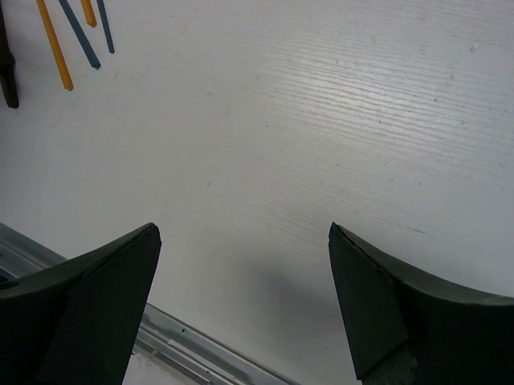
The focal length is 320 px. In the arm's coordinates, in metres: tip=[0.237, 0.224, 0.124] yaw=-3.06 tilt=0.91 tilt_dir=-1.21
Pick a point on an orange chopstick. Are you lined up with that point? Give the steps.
Orange chopstick: at (54, 43)
Spot straight below the gripper: (296, 214)
Gap right in the image ≈ -0.253 m
Gap up in the image ≈ 0.170 m
Image right, in the arm's axes = (cos(yaw), sin(yaw)) = (cos(-3.06), sin(-3.06)) = (-0.997, -0.082)
Image up, in the arm's axes = (-sin(yaw), cos(yaw)) = (0.082, -0.997)
Move = gap right × image right + gap up × image up = -0.253 × (-0.997, -0.082) + 0.170 × (0.082, -0.997) = (0.266, -0.149) m
Target = tip + move = (0.237, 0.224) + (0.266, -0.149) = (0.503, 0.075) m
Distance to move = √(0.266² + (-0.149)²) = 0.305 m
Lined up (within 0.02 m)? 0.305 ≥ 0.02, so no
